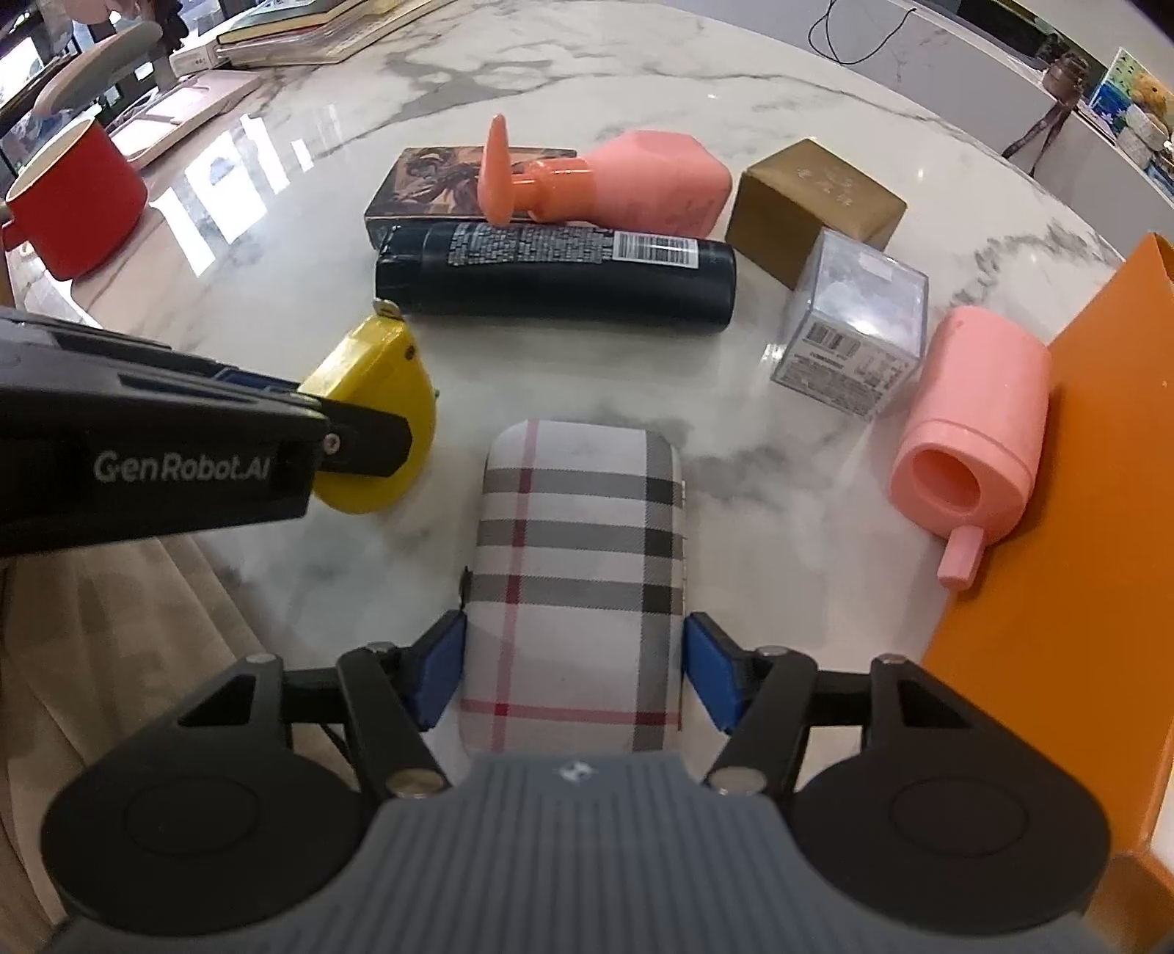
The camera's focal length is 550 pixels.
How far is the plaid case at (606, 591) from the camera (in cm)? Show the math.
Actual size ≈ 5.3 cm
Endpoints: (469, 588), (682, 593)
Size in the image = √((682 - 469)² + (593 - 588)²) = 213 px
Distance from the camera = focal length · actual size / size in the image = 550 · 5.3 / 213 = 13.7 cm
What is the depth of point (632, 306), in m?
0.19
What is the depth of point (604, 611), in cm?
13.0
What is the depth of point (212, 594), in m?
0.16
